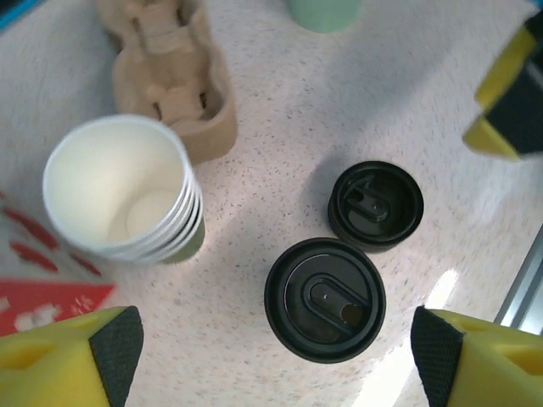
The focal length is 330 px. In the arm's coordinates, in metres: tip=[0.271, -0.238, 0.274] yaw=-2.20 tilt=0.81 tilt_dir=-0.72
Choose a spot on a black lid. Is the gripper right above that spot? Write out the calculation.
Black lid: at (339, 287)
Where the gripper would land: (255, 318)
Gap right in the picture: about 0.057 m
Gap up in the picture: about 0.022 m
Picture right, in the arm's axes = (cos(yaw), sin(yaw)) = (cos(-2.20), sin(-2.20)) = (-0.589, -0.808)
Picture up, in the arm's axes = (-sin(yaw), cos(yaw)) = (0.808, -0.589)
Move = gap right * picture right + gap up * picture up = 0.057 * (-0.589, -0.808) + 0.022 * (0.808, -0.589) = (-0.016, -0.059) m
Target = tip + move = (0.271, -0.238) + (-0.016, -0.059) = (0.255, -0.297) m
Distance to move = sqrt((-0.016)^2 + (-0.059)^2) = 0.061 m
Lined up (within 0.02 m)? 0.061 >= 0.02, so no
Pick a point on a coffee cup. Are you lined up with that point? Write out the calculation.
Coffee cup: at (324, 298)
Where the gripper would land: (255, 318)
Gap right in the picture: about 0.047 m
Gap up in the picture: about 0.014 m
Picture right, in the arm's axes = (cos(yaw), sin(yaw)) = (cos(-2.20), sin(-2.20)) = (-0.589, -0.808)
Picture up, in the arm's axes = (-sin(yaw), cos(yaw)) = (0.808, -0.589)
Move = gap right * picture right + gap up * picture up = 0.047 * (-0.589, -0.808) + 0.014 * (0.808, -0.589) = (-0.016, -0.046) m
Target = tip + move = (0.271, -0.238) + (-0.016, -0.046) = (0.255, -0.284) m
Distance to move = sqrt((-0.016)^2 + (-0.046)^2) = 0.049 m
Lined up (within 0.02 m)? 0.049 >= 0.02, so no
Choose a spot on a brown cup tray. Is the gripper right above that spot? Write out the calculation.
Brown cup tray: at (170, 68)
Where the gripper would land: (255, 318)
Gap right in the picture: about -0.091 m
Gap up in the picture: about 0.233 m
Picture right, in the arm's axes = (cos(yaw), sin(yaw)) = (cos(-2.20), sin(-2.20)) = (-0.589, -0.808)
Picture up, in the arm's axes = (-sin(yaw), cos(yaw)) = (0.808, -0.589)
Move = gap right * picture right + gap up * picture up = -0.091 * (-0.589, -0.808) + 0.233 * (0.808, -0.589) = (0.242, -0.064) m
Target = tip + move = (0.271, -0.238) + (0.242, -0.064) = (0.513, -0.302) m
Distance to move = sqrt(0.242^2 + (-0.064)^2) = 0.250 m
Lined up (within 0.02 m)? 0.250 >= 0.02, so no
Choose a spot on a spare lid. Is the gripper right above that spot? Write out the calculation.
Spare lid: at (376, 203)
Where the gripper would land: (255, 318)
Gap right in the picture: about 0.123 m
Gap up in the picture: about 0.114 m
Picture right, in the arm's axes = (cos(yaw), sin(yaw)) = (cos(-2.20), sin(-2.20)) = (-0.589, -0.808)
Picture up, in the arm's axes = (-sin(yaw), cos(yaw)) = (0.808, -0.589)
Move = gap right * picture right + gap up * picture up = 0.123 * (-0.589, -0.808) + 0.114 * (0.808, -0.589) = (0.020, -0.167) m
Target = tip + move = (0.271, -0.238) + (0.020, -0.167) = (0.291, -0.405) m
Distance to move = sqrt(0.020^2 + (-0.167)^2) = 0.168 m
Lined up (within 0.02 m)? 0.168 >= 0.02, so no
